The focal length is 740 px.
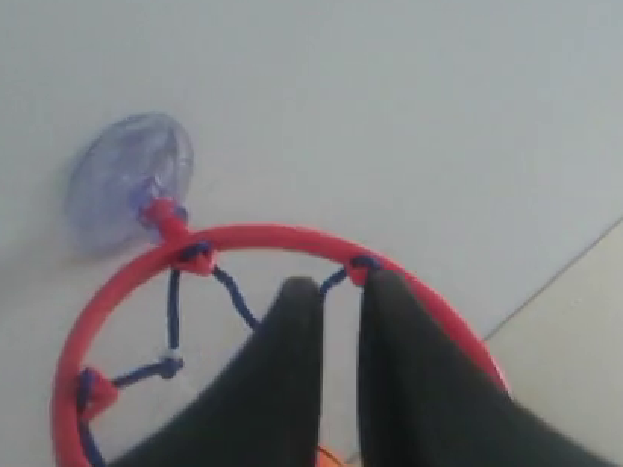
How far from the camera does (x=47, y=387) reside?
21.4 centimetres

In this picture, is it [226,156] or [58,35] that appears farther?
[226,156]

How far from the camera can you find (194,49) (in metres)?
0.187

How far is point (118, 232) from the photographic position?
0.200m

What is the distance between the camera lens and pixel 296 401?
80mm

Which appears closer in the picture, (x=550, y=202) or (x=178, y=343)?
(x=178, y=343)

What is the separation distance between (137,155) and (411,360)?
0.121 metres

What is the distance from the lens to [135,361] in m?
0.237

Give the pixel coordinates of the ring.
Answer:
[253, 238]

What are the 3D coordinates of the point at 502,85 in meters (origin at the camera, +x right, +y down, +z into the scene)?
(0.086, -0.066, 0.328)

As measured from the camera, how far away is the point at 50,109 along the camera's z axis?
0.167 metres

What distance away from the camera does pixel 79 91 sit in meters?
0.170

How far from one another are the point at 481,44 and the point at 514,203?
0.477ft

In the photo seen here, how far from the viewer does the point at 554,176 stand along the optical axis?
0.448 m

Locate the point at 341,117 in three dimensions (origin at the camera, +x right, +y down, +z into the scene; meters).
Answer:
(0.010, -0.039, 0.250)

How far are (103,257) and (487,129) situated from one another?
20.1 centimetres

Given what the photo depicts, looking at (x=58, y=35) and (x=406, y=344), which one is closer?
(x=406, y=344)

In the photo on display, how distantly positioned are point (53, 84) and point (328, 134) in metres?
0.105

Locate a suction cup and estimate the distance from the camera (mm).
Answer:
(131, 178), 192 mm
